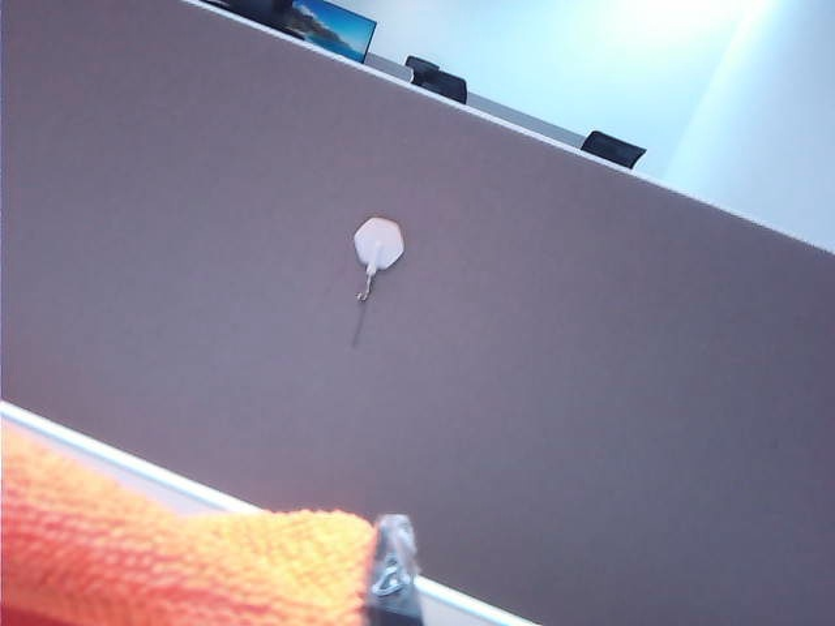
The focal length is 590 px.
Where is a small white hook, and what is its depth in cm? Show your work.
Pixel: (379, 244)
Endpoints: (359, 260), (401, 256)
Apparent span = √((401 − 359)² + (260 − 256)²) = 42 px
Actual span ≈ 2.7 cm
Distance from the camera = focal length × actual span / apparent span = 590 × 2.7 / 42 = 37.9 cm
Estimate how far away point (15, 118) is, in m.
0.38
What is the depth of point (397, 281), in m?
0.37
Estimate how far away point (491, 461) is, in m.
0.40
